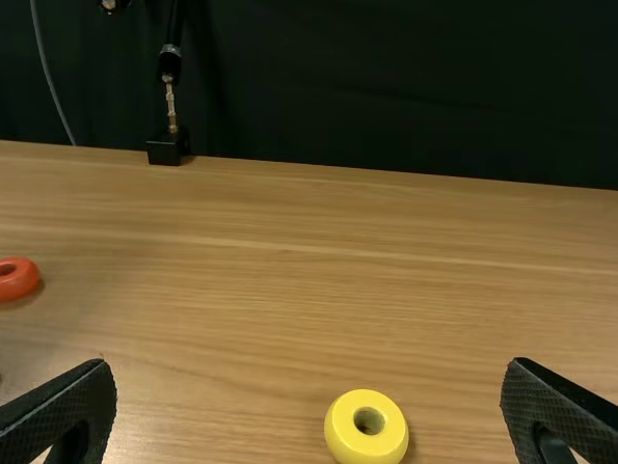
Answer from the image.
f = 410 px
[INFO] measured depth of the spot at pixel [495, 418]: 263 millimeters
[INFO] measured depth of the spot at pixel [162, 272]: 370 millimeters
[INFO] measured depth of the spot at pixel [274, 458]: 231 millimeters
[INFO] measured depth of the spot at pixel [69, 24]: 639 millimeters
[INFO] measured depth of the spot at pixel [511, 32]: 591 millimeters
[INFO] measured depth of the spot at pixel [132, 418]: 245 millimeters
